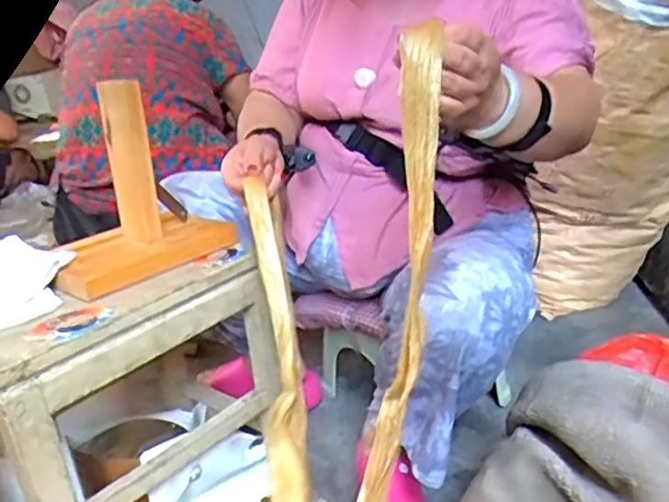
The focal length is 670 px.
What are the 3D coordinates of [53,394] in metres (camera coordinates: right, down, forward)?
(-0.268, 0.137, 0.634)

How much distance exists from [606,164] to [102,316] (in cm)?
104.6

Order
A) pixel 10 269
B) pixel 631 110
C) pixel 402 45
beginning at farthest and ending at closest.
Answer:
pixel 631 110
pixel 10 269
pixel 402 45

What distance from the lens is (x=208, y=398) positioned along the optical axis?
3.342 feet

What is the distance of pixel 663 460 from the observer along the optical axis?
0.661 m

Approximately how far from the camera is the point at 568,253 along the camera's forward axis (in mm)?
1467

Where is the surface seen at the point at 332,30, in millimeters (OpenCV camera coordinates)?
(-3, -315, 952)

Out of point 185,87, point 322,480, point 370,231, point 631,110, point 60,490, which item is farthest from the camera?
point 185,87

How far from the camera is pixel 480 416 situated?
3.941ft

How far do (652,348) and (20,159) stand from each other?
5.137 feet

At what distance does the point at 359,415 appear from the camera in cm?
123.3

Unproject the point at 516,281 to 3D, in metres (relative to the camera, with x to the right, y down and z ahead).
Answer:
(0.208, 0.035, 0.759)

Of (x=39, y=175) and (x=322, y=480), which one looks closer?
(x=322, y=480)

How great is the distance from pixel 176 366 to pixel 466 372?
478mm

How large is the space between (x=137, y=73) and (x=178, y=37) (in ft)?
0.391

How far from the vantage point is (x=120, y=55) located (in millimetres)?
1306

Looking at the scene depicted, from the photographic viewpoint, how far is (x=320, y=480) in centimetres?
109.8

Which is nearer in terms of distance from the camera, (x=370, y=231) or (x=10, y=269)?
(x=10, y=269)

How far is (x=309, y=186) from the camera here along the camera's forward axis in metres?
0.978

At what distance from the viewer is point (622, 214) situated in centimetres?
141.2

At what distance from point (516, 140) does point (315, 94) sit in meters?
0.379

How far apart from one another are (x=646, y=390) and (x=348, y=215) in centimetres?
44.6

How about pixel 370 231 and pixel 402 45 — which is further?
pixel 370 231
